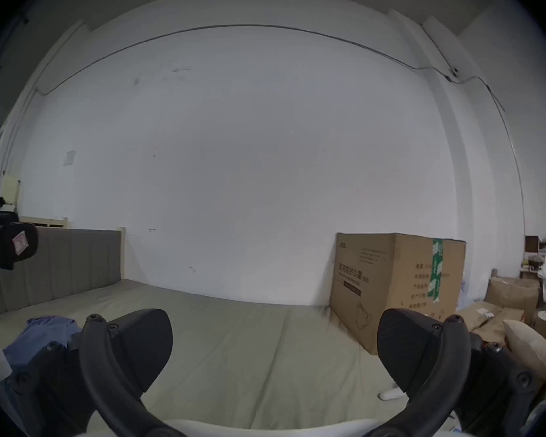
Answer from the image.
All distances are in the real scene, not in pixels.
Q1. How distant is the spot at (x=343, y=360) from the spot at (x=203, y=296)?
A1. About 89.4 cm

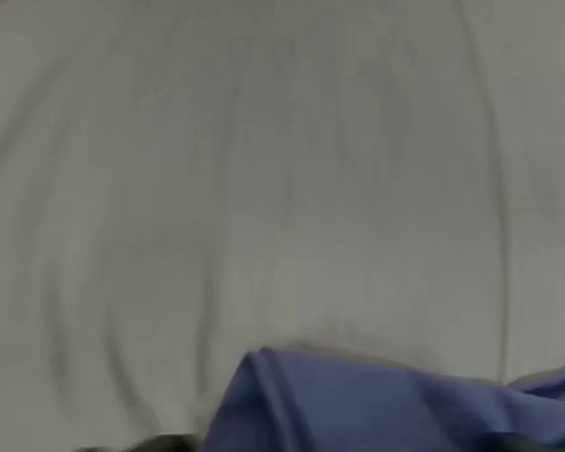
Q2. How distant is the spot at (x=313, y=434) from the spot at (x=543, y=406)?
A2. About 7.4 cm

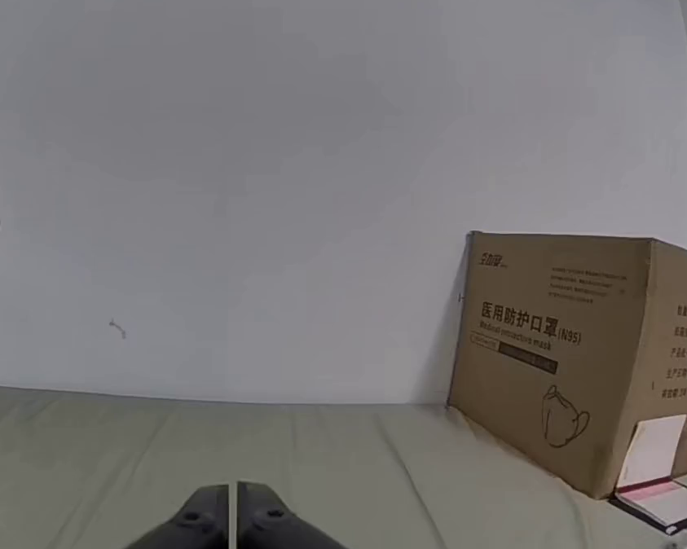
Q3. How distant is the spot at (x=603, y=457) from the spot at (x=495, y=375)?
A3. About 40.2 cm

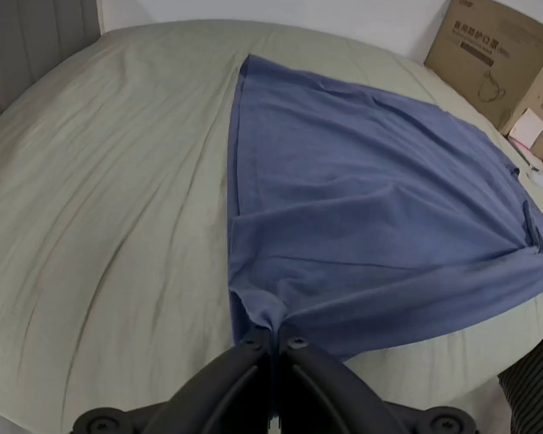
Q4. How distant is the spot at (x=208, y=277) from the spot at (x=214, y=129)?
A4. About 18.3 cm

